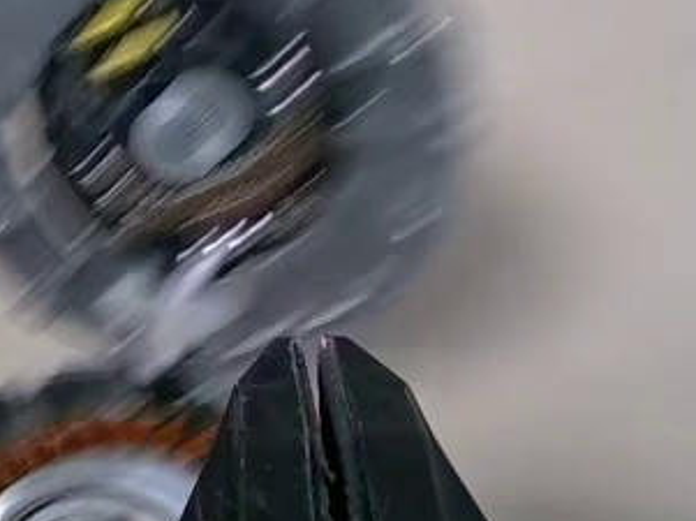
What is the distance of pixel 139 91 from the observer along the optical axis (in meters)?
0.145

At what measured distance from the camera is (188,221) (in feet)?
0.487

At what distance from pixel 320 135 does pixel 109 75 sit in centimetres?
3.6

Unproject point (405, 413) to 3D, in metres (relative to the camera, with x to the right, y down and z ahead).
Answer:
(0.005, 0.014, 0.084)

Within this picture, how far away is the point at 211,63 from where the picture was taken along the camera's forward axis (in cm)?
14.5

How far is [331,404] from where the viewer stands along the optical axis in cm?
8.7

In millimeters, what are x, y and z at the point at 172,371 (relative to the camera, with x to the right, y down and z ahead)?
(-29, 18, 147)

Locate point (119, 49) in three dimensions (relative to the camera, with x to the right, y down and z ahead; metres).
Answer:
(-0.037, -0.034, 0.143)

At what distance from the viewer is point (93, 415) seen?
13.8 centimetres

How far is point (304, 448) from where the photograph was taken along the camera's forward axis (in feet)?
0.254

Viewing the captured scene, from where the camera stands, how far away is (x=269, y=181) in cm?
14.8

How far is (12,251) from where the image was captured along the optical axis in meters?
0.146

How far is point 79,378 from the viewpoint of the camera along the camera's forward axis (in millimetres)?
145
